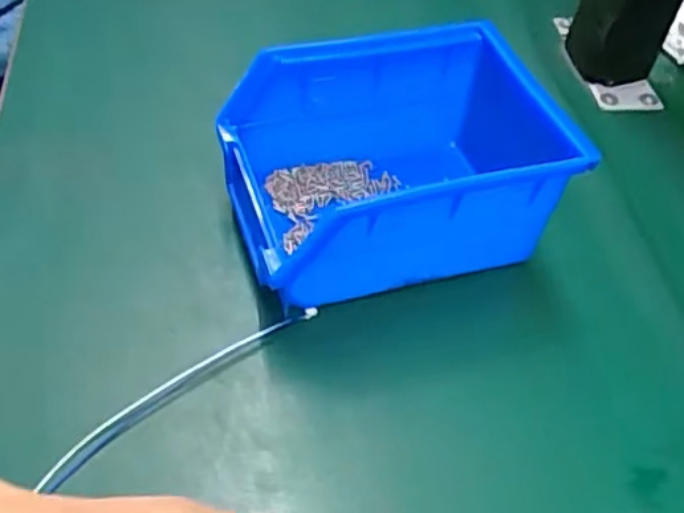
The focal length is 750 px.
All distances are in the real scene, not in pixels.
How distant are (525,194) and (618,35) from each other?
181mm

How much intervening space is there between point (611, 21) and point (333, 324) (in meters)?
0.250

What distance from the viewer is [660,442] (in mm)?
308

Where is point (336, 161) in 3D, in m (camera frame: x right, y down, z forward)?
(-0.003, -0.050, 0.393)

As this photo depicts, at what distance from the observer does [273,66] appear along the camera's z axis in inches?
13.69

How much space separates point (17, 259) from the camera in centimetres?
97.6

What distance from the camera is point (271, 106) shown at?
1.190 feet

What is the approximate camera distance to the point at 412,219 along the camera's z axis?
1.003ft

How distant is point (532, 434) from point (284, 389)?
103 millimetres

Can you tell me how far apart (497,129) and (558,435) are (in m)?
0.169

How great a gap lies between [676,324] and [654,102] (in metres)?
0.167

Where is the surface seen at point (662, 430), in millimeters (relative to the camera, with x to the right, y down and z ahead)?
(133, 72, 313)

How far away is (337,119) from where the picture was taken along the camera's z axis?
1.239 ft

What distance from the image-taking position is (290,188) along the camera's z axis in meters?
0.381

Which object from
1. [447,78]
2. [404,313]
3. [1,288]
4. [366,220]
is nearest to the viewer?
[366,220]

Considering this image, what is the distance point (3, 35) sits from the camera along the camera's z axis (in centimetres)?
81.6

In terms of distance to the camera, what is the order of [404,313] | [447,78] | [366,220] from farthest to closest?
[447,78] → [404,313] → [366,220]

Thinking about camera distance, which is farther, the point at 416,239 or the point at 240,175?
the point at 240,175

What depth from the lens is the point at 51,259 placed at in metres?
0.985

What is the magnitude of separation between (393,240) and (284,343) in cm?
6.5

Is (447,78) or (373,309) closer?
(373,309)

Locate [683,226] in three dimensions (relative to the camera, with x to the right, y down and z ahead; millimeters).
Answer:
(183, -16, 406)

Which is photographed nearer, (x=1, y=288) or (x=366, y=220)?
(x=366, y=220)
